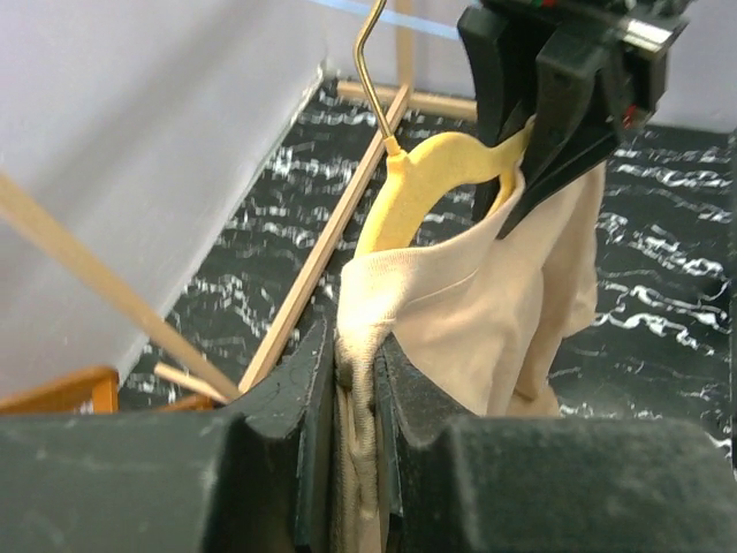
Which is closest to the camera between the spot at (x=121, y=400) and the spot at (x=265, y=25)?
Answer:
The spot at (x=121, y=400)
Need to know how much deeper the spot at (x=371, y=201) is than the spot at (x=357, y=282).
Answer:
Roughly 0.580 m
Report the depth value at the spot at (x=167, y=59).
Answer:
Roughly 0.580 m
So how far is the spot at (x=265, y=25) from the spot at (x=121, y=400)?
Answer:
Roughly 0.618 m
What distance is the spot at (x=554, y=128) from the camera at?
Answer:
Roughly 0.196 m
i need the depth for the spot at (x=679, y=348)
Answer:
Roughly 0.530 m
For the log: distance between the spot at (x=371, y=201) and the spot at (x=679, y=348)?
Answer:
Roughly 0.454 m
For the log: distance between the spot at (x=167, y=59) and the spot at (x=357, y=282)?
Answer:
Roughly 0.588 m
